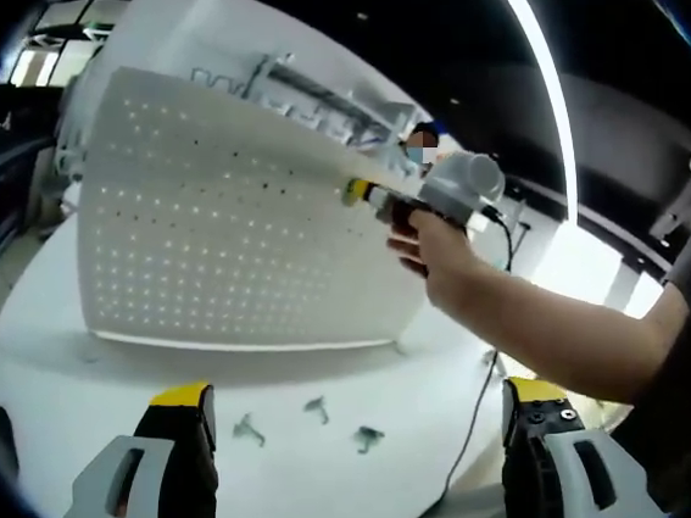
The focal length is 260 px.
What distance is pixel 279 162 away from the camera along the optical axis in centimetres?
30.4

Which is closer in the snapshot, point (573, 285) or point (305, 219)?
point (305, 219)

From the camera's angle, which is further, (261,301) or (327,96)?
(327,96)

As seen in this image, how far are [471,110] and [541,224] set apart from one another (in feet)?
9.97

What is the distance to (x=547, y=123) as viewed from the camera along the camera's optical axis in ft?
6.57

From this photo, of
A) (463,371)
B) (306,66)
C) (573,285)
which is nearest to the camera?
(463,371)

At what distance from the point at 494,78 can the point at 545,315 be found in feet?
9.54

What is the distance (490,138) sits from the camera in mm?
3116

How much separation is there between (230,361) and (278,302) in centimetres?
13.2

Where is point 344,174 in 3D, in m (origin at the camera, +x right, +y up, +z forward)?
(-0.002, 0.121, 0.359)

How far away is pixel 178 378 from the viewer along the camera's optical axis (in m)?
0.29

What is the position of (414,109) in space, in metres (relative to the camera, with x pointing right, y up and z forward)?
(0.774, 1.715, 2.525)

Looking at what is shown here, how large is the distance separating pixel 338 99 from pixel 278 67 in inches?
28.70

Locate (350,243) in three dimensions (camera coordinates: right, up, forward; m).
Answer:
(0.008, 0.026, 0.427)

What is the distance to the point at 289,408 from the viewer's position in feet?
1.13

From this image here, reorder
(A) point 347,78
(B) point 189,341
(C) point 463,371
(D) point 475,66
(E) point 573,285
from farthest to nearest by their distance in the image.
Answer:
1. (E) point 573,285
2. (A) point 347,78
3. (D) point 475,66
4. (C) point 463,371
5. (B) point 189,341

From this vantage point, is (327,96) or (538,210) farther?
(538,210)

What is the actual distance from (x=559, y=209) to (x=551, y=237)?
25.40 inches

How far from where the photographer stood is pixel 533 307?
161mm

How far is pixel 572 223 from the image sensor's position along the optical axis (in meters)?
3.63

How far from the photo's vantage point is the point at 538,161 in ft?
9.56

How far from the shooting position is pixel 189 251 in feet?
0.96

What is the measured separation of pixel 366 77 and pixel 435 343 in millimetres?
3063
